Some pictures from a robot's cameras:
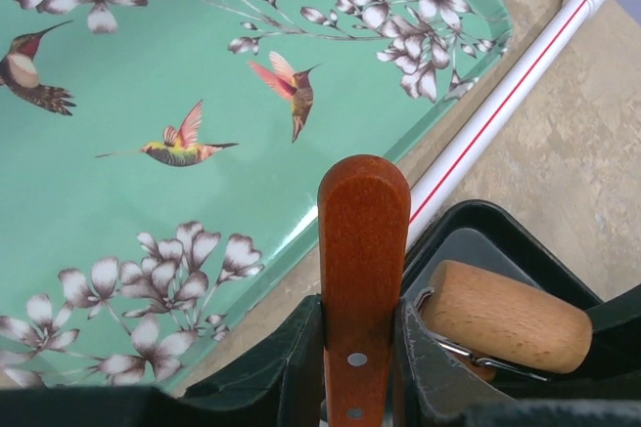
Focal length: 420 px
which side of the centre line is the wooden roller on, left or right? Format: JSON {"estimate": "right"}
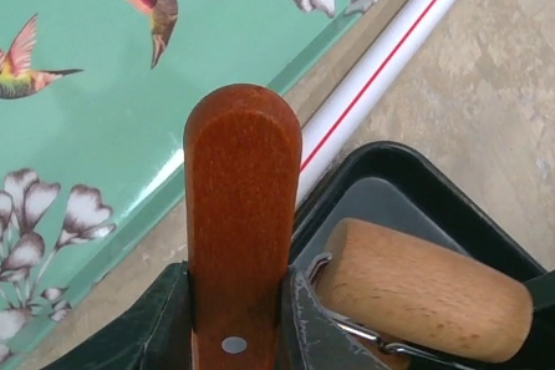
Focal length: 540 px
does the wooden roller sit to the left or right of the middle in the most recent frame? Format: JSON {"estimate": "right"}
